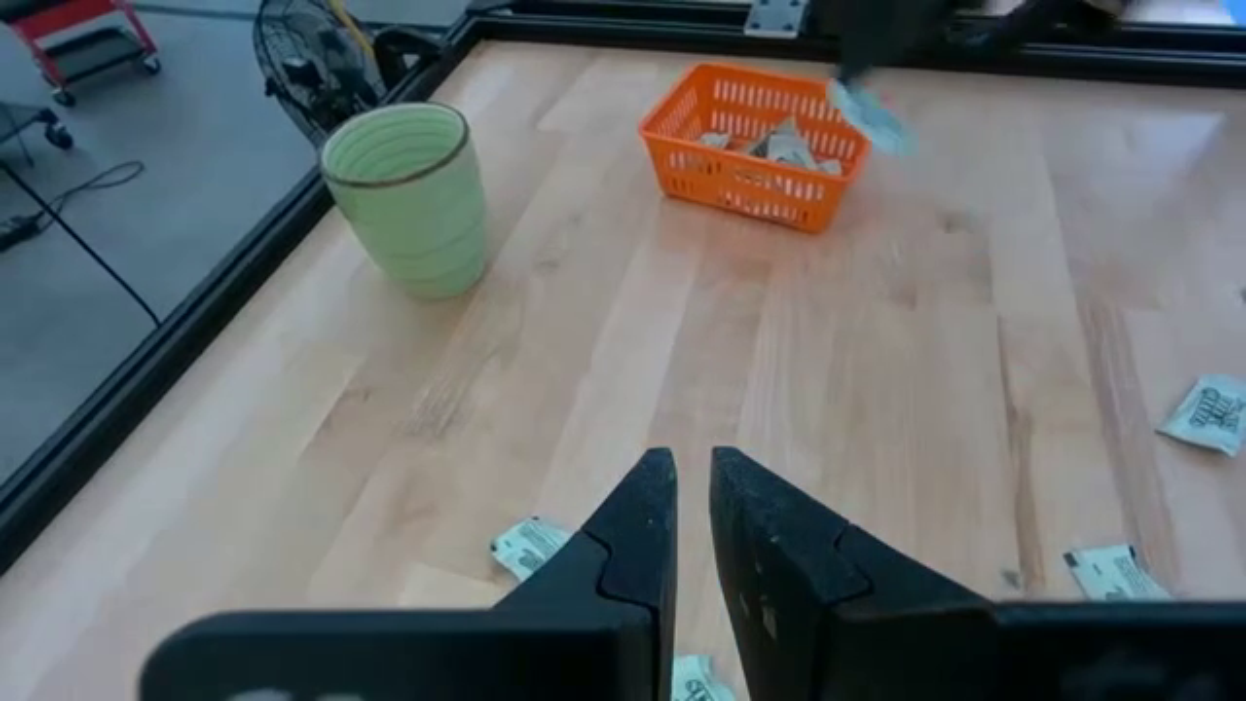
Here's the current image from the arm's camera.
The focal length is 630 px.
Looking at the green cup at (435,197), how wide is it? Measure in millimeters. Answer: Approximately 79 millimeters.
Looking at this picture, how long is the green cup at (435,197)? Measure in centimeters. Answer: Approximately 12.0 centimeters.
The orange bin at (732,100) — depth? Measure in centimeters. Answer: Approximately 49.6 centimeters.
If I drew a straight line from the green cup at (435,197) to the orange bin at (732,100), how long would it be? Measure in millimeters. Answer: Approximately 264 millimeters.
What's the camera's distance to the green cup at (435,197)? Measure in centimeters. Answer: Approximately 35.4 centimeters.
